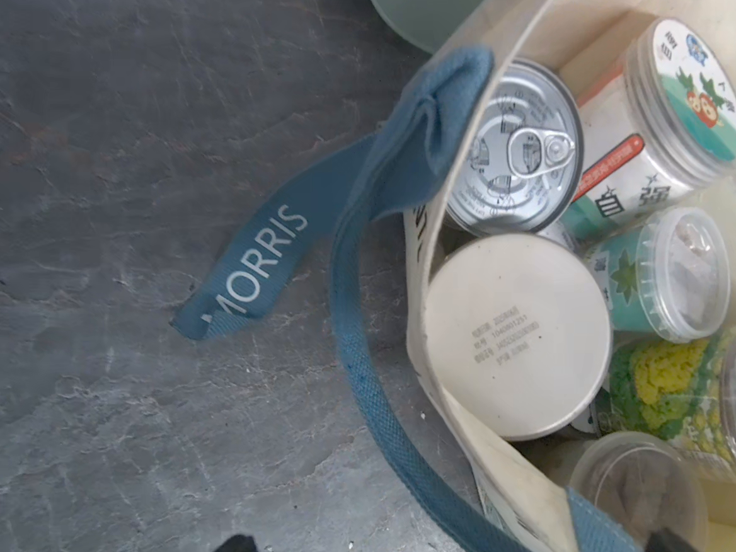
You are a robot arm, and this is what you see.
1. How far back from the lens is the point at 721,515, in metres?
about 0.217 m
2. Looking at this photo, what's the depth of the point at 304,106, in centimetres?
about 32.5 cm
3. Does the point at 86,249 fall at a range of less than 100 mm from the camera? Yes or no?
no
